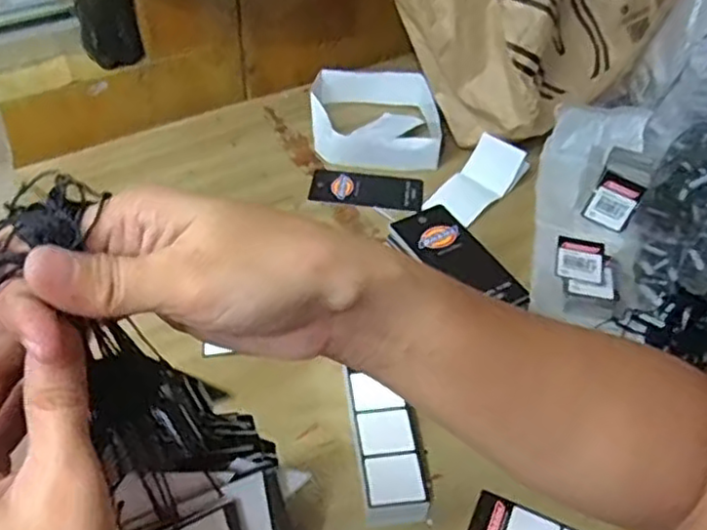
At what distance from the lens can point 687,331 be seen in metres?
0.54

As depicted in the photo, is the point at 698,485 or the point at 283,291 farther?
the point at 698,485

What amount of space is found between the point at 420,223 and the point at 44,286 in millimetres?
371

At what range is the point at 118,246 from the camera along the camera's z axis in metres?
0.21

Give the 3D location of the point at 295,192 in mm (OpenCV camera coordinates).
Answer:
(-56, -70, 662)

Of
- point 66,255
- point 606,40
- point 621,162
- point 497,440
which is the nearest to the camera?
point 66,255

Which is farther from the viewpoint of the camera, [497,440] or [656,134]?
[656,134]

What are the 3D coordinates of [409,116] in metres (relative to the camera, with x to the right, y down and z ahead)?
(0.061, -0.162, 0.751)

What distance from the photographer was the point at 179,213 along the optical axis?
209mm

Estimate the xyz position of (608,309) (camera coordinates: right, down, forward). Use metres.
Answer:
(0.205, 0.036, 0.556)

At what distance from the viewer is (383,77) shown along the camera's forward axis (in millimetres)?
732

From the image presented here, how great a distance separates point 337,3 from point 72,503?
0.70m

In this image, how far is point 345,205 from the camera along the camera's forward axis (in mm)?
645

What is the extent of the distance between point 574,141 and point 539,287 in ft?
0.63

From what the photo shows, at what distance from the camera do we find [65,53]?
2.270ft

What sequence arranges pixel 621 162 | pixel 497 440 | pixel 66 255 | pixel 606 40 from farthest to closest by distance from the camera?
pixel 606 40 → pixel 621 162 → pixel 497 440 → pixel 66 255

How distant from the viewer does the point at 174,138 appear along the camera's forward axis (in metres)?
0.70

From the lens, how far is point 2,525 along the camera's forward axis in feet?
0.60

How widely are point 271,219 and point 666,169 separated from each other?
0.56 meters

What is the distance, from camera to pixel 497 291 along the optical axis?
0.49m

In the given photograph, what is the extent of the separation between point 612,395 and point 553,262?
0.31 meters

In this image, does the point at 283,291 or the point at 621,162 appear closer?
the point at 283,291

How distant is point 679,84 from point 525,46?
177 mm
